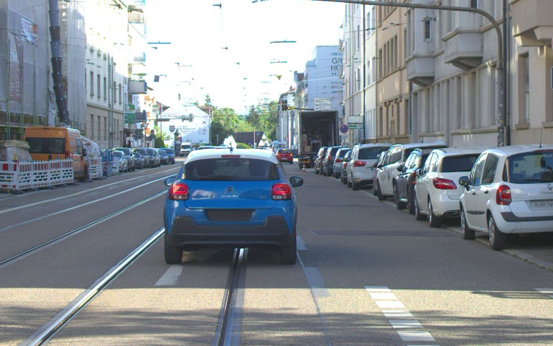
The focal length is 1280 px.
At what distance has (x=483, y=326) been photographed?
1068 cm

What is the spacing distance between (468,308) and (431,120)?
47.8 m

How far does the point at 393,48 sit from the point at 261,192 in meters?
64.2

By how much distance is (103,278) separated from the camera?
561 inches

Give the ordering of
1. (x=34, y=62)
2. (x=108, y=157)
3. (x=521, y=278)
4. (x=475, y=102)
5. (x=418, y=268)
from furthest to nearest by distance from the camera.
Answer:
(x=108, y=157) > (x=34, y=62) > (x=475, y=102) > (x=418, y=268) > (x=521, y=278)

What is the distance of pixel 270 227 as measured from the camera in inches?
607

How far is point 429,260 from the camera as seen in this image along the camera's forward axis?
16897mm

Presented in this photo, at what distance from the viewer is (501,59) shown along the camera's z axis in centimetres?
4104

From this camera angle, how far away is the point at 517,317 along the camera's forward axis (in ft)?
36.8

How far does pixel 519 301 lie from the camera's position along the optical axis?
493 inches

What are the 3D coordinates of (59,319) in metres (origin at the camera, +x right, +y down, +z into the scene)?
(-1.88, 1.26, 11.06)

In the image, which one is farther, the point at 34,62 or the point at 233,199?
the point at 34,62

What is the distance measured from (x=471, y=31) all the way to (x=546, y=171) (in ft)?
77.6

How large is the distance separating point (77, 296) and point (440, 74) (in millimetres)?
43339

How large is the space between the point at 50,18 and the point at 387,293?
51.2 meters

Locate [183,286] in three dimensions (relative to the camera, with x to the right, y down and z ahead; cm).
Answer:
(-98, 119, 1356)

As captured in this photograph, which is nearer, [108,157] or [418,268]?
[418,268]

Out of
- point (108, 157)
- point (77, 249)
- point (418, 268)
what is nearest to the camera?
point (418, 268)

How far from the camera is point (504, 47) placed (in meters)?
40.6

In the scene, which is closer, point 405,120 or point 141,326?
point 141,326

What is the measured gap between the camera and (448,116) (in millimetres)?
53415

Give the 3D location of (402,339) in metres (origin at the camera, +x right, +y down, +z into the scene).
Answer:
(0.97, 1.27, 9.85)

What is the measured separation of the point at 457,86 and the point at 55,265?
36.5m
